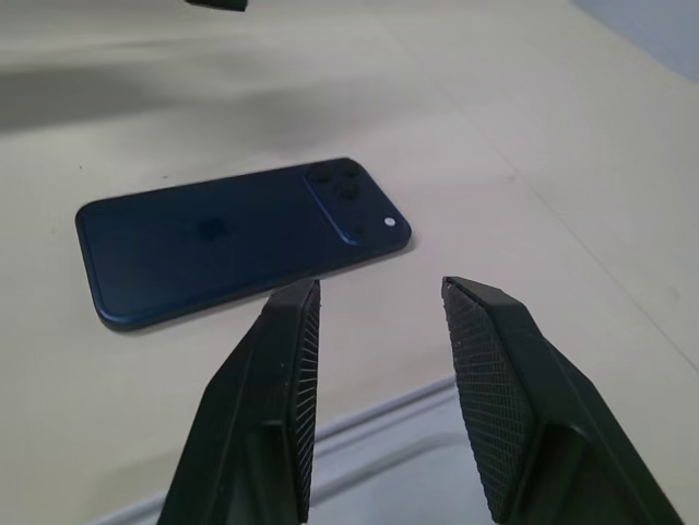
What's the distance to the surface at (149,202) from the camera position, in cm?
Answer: ~21.7 centimeters.
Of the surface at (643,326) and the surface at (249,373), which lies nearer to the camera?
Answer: The surface at (249,373).
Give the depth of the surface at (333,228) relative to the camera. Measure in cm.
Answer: ~22.9 centimeters.
